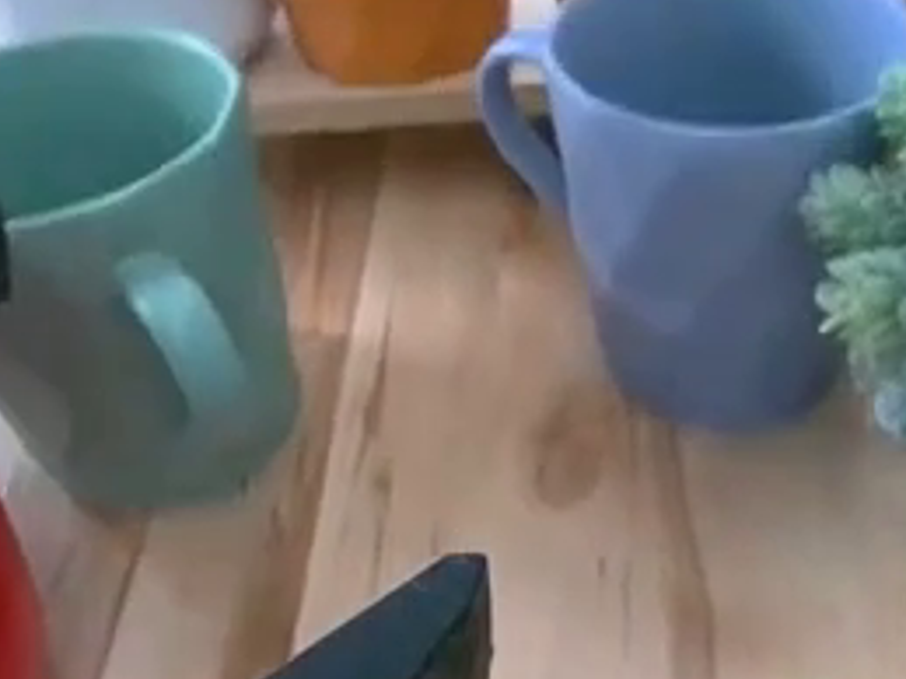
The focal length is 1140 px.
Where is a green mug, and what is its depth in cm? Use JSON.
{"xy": [131, 362], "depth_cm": 25.8}
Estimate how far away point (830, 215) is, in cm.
23.8
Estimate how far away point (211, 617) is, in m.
0.275
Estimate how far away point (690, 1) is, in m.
0.297
